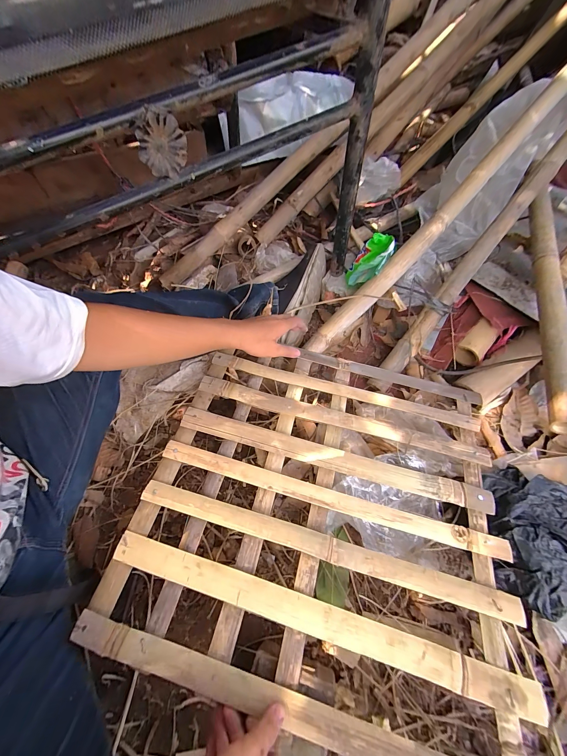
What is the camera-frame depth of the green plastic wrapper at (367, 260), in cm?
58.4
